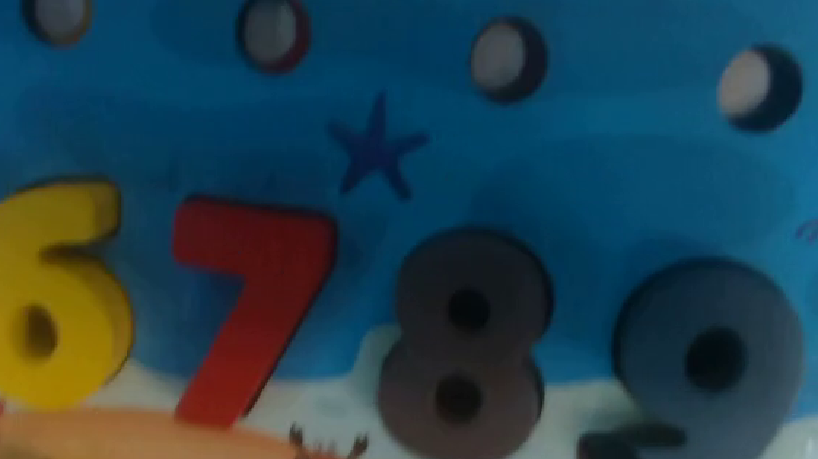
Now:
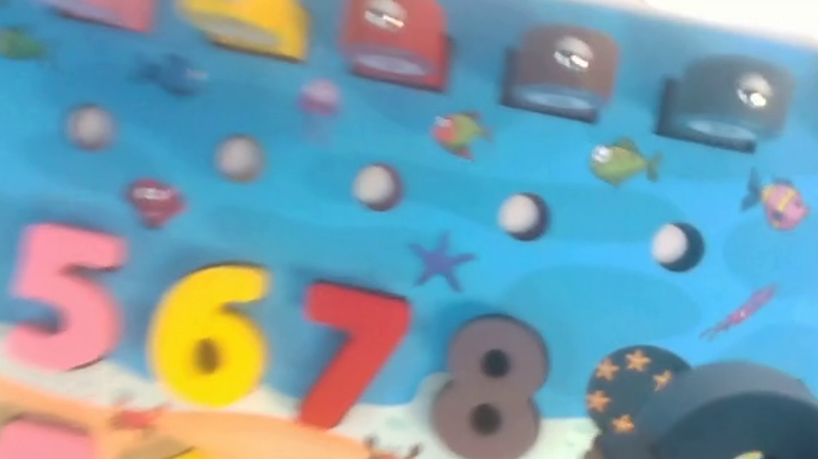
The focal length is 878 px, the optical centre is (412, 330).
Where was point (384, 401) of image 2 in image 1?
[311, 374]
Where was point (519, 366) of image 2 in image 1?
[505, 310]
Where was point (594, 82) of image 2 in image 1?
out of view
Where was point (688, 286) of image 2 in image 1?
[775, 154]
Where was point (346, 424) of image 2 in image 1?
[258, 413]
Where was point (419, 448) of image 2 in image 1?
[367, 439]
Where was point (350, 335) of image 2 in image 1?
[245, 281]
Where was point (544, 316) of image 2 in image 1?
[540, 230]
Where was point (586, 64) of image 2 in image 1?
out of view
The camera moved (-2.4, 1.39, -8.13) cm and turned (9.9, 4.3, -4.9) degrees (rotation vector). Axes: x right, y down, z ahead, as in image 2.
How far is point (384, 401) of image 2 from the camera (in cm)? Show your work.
Match in image 1: (311, 374)
Lens distortion: small
Corrected for the turn = (311, 374) rotated by (-9.9, -4.3, 4.9) degrees = (230, 518)
Disparity in x = 230 - 384 = -154 px
Pixels from centre = 230 - 412 = -182 px
Depth = (focal length · move right - pixels from centre · move ahead) / disparity = (878 · (-2.4) - (-182) · (-8.13)) / (-154) = (-2107.2 - 1479.66) / (-154) = -3586.86 / (-154) = 23.3 cm
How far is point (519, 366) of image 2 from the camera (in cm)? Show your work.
Match in image 1: (505, 310)
Lens distortion: small
Corrected for the turn = (505, 310) rotated by (-9.9, -4.3, 4.9) degrees = (434, 468)
Disparity in y = 468 - 366 = 102 px
Pixels from centre = 468 - 330 = 138 px
Depth = (focal length · move down - pixels from centre · move ahead) / disparity = (878 · 1.39 - 138 · (-8.13)) / 102 = (1220.42 - (-1121.94)) / 102 = 2342.36 / 102 = 23.0 cm
